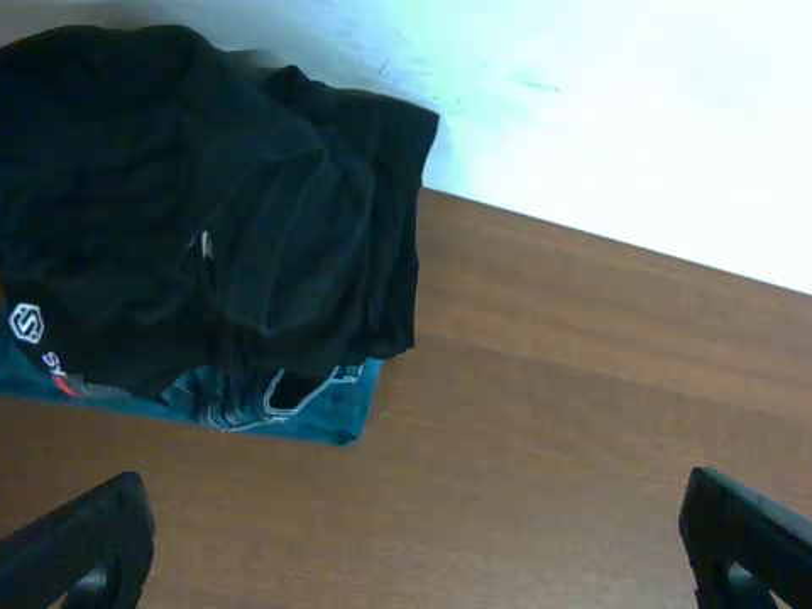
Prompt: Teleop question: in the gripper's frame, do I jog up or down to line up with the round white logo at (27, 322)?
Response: It's down.

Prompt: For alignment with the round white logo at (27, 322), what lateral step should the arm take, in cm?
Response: Approximately 22.6cm to the left.

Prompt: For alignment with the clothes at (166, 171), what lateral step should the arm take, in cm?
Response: Approximately 13.3cm to the left.

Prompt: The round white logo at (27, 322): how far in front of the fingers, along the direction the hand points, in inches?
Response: 8.1in more.

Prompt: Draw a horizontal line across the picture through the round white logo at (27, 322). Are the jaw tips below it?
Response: Yes.

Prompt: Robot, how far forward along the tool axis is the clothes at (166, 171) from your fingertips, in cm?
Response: Something like 21.7cm.

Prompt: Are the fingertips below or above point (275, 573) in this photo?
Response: The fingertips appear above point (275, 573) in the photo.

